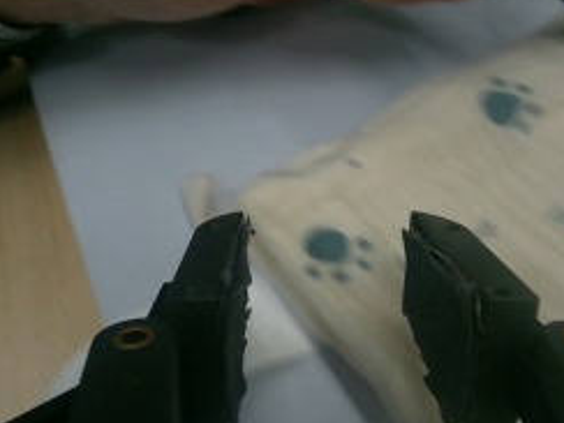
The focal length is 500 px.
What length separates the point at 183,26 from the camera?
0.643ft

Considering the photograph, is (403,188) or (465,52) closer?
(403,188)

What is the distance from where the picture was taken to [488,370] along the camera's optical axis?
6.8 centimetres

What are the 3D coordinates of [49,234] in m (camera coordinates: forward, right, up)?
(0.164, -0.076, -0.008)

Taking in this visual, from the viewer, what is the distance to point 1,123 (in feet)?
0.633

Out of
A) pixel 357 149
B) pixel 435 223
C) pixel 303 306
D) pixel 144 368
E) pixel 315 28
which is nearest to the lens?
pixel 144 368

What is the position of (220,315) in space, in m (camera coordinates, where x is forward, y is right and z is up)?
(0.072, -0.009, -0.015)

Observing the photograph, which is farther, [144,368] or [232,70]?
[232,70]

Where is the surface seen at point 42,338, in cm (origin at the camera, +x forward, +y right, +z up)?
(14.7, -7.0, -3.7)

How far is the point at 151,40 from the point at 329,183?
102mm

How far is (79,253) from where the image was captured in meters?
0.158

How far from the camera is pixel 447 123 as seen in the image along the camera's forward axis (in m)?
0.153

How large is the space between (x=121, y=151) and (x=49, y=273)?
0.046 metres

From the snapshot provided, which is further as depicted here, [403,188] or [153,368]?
[403,188]

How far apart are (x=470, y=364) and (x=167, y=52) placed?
162 mm

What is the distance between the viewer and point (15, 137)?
0.188 meters

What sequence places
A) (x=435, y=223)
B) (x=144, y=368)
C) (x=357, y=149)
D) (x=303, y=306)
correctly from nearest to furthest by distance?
(x=144, y=368) < (x=435, y=223) < (x=303, y=306) < (x=357, y=149)

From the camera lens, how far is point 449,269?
77mm

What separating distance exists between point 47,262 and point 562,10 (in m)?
0.188

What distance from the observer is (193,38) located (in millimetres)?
192

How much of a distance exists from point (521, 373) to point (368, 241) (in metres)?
0.059

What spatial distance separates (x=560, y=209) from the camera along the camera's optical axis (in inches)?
5.28

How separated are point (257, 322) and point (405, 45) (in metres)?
0.108
